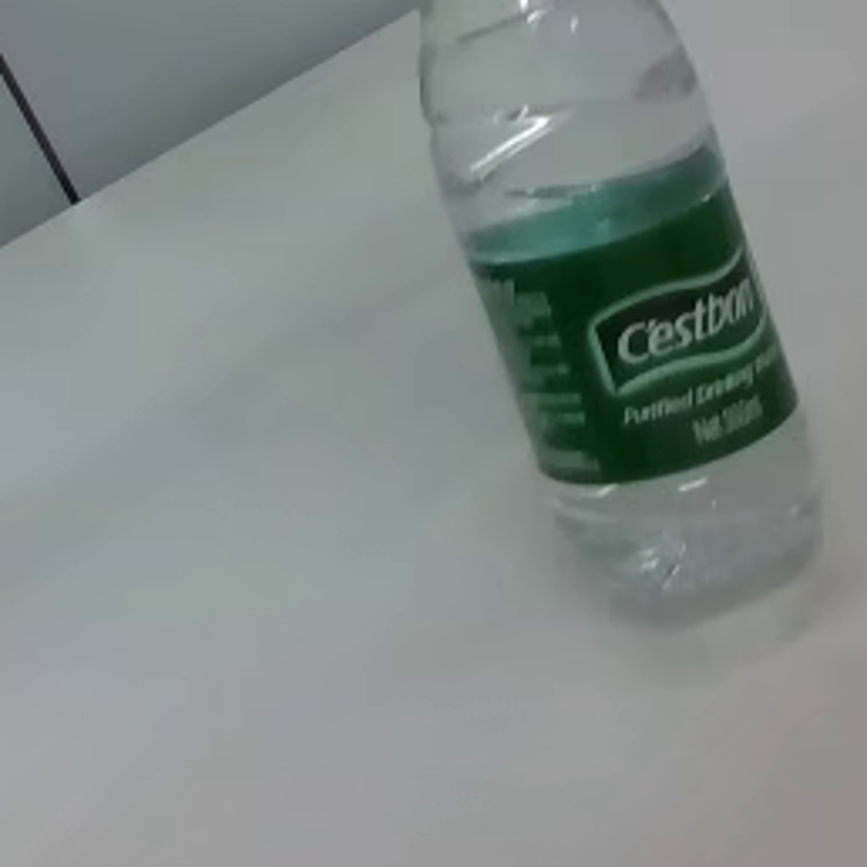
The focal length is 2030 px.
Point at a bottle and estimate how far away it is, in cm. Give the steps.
Pixel: (576, 162)
Edges: (464, 244), (719, 159)
Apparent size = √((719 - 464)² + (244 - 159)²) = 269 px
Real size ≈ 5.8 cm
Distance from the camera = focal length × real size / apparent size = 2030 × 5.8 / 269 = 43.8 cm
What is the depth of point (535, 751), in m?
0.451
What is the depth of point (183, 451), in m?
0.648
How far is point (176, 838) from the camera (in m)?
0.481
